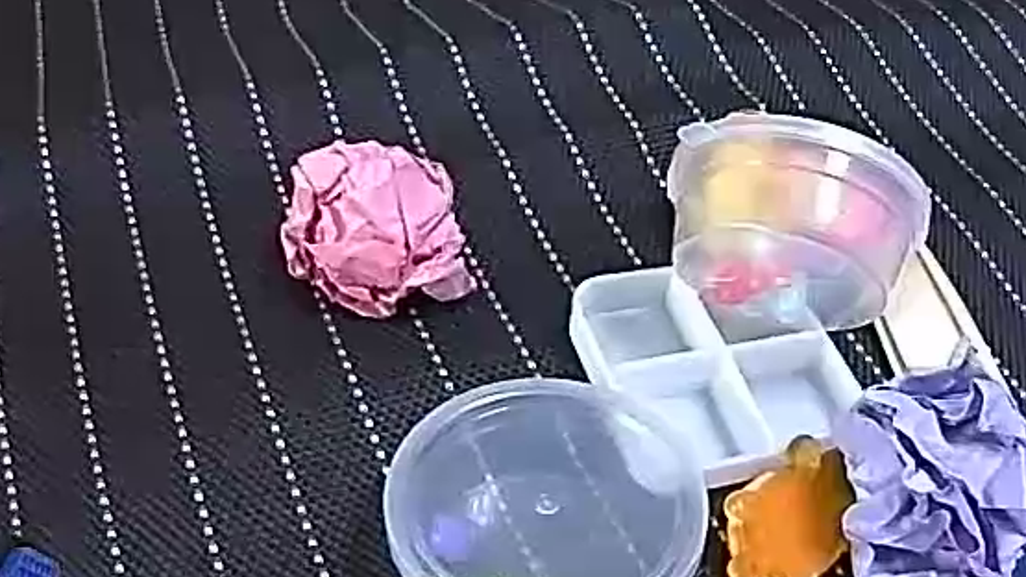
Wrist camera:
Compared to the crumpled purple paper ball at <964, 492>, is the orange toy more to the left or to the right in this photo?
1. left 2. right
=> 1
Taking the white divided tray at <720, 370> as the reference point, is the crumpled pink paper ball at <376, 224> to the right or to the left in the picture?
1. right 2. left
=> 2
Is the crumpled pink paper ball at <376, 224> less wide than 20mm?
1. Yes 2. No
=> 2
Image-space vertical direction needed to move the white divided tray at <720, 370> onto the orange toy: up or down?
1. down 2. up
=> 1
